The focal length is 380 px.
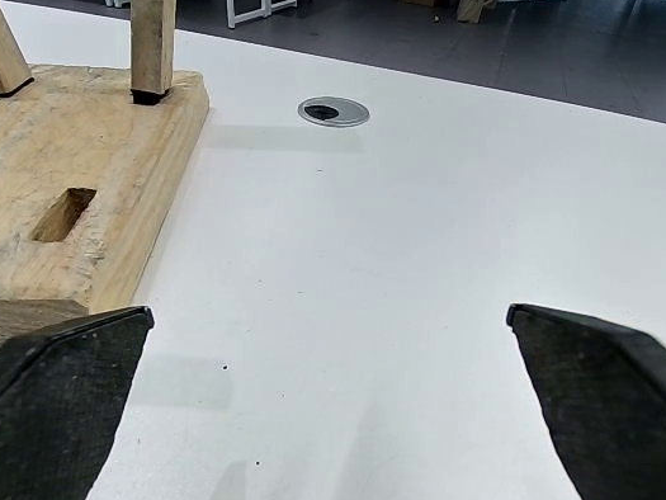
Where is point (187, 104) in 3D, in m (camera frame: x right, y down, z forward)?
(-0.092, -0.091, 0.256)

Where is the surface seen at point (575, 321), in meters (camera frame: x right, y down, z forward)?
(0.047, 0.014, 0.074)

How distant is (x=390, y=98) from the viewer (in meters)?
0.355

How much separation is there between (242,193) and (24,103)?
5.68 inches

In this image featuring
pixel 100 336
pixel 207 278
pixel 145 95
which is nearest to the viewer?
pixel 100 336

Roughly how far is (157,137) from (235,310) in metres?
0.114

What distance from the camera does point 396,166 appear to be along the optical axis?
268mm

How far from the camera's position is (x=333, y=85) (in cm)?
37.0

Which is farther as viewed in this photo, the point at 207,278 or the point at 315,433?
the point at 207,278

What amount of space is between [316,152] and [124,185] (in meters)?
0.132

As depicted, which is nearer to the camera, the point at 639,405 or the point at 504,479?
the point at 639,405

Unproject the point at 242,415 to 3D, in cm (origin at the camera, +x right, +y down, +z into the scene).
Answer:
(-3.2, 5.9, 13.1)

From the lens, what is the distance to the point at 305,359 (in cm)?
15.0

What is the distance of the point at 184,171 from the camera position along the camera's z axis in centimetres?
24.6

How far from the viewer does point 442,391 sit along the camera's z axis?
0.469 ft

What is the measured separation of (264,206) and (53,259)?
10.8cm

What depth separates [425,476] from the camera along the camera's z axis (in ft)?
0.391

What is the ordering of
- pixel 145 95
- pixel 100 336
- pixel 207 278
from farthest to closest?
pixel 145 95 → pixel 207 278 → pixel 100 336

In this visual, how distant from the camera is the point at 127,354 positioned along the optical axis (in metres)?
0.086

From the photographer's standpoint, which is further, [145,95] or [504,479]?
[145,95]

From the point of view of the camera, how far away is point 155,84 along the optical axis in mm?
244

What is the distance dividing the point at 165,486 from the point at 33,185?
146mm
